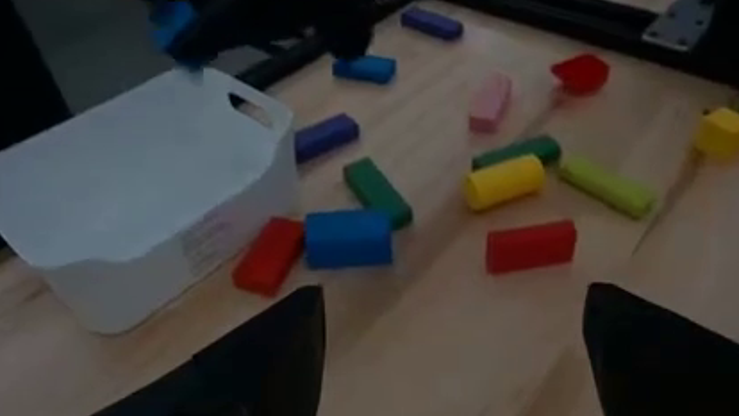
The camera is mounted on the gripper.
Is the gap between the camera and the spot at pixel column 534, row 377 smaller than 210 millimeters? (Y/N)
N.
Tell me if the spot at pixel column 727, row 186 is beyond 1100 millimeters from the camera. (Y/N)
N.
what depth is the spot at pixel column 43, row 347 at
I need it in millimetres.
399
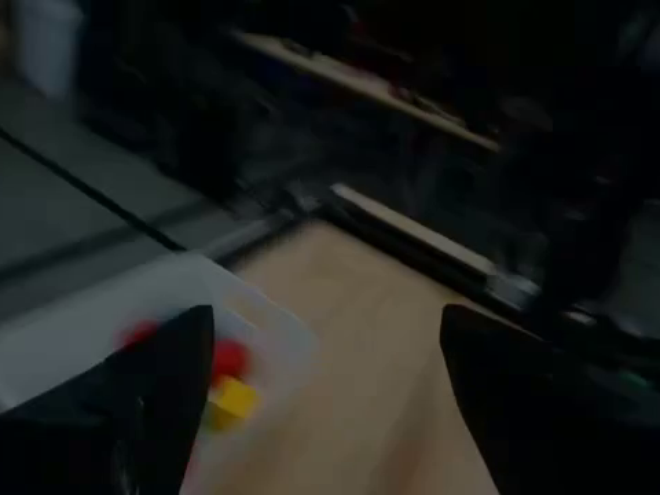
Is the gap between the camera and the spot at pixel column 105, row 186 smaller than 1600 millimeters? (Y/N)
N.
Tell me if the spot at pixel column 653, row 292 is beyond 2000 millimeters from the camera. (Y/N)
Y.
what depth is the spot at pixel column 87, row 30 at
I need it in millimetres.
2927
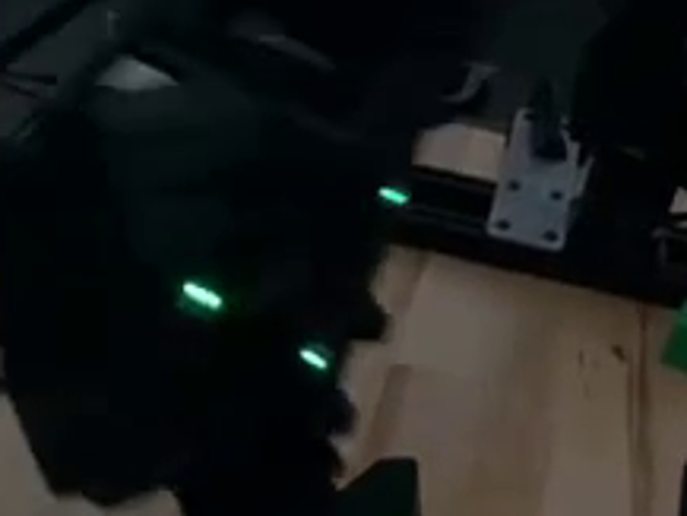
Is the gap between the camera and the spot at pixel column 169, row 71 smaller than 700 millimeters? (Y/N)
Y.
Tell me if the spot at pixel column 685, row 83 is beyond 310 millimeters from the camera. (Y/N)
Y.
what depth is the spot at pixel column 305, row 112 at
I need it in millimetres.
279
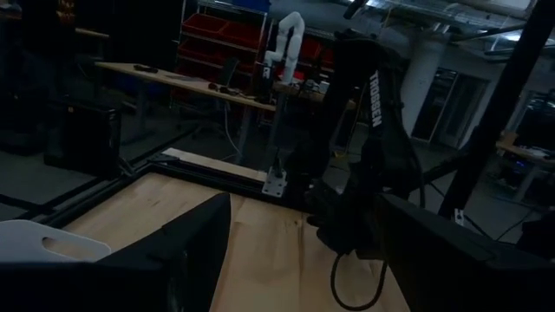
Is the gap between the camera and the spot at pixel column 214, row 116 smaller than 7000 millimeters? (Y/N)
Y.
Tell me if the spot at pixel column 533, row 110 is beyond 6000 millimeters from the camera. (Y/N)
N.
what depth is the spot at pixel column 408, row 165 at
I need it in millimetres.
399
